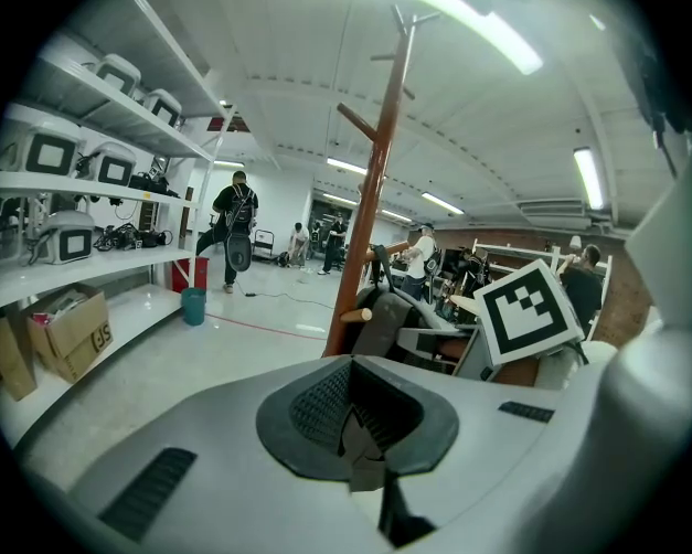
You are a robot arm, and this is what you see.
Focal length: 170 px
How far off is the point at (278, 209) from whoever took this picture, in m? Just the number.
4.14

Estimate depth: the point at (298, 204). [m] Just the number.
4.21

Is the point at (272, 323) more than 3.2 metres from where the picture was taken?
no

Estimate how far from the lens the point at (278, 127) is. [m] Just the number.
2.40

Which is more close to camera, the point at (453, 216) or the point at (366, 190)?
point at (366, 190)

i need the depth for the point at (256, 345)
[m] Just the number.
1.19

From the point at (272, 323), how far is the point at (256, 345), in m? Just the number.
0.38

